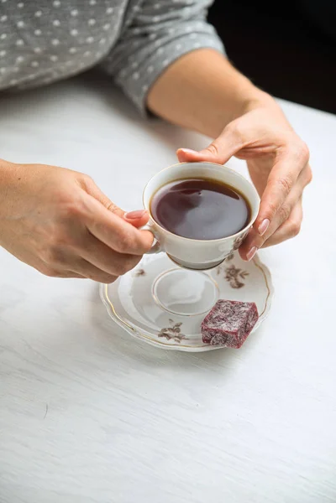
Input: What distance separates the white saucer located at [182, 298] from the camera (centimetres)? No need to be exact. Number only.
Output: 72
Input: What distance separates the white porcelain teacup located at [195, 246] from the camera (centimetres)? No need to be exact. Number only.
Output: 65
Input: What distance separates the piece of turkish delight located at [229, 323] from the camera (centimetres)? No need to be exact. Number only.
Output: 68
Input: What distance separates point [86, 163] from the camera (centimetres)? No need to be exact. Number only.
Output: 85
